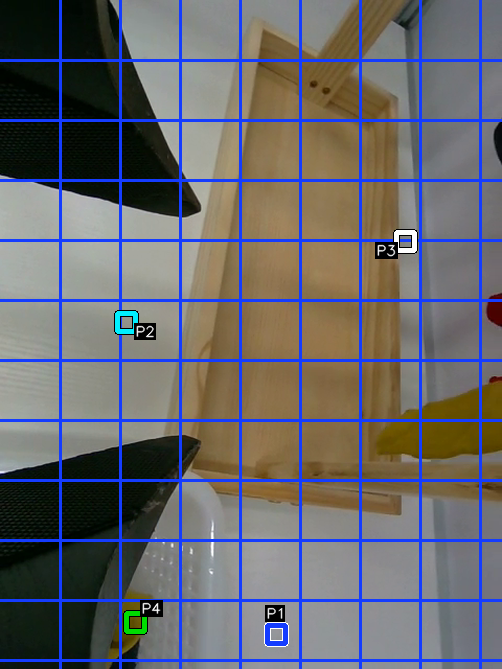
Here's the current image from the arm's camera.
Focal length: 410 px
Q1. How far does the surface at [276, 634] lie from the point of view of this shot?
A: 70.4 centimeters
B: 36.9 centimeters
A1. B

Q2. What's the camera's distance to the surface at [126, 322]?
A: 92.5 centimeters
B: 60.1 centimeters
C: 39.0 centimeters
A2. C

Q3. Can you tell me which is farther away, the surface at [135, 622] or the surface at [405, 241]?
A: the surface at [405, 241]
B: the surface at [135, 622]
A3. A

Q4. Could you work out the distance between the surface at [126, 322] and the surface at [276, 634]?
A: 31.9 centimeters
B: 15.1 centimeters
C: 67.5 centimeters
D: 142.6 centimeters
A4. A

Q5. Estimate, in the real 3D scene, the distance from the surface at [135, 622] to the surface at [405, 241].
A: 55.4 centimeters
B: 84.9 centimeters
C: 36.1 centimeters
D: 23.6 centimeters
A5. A

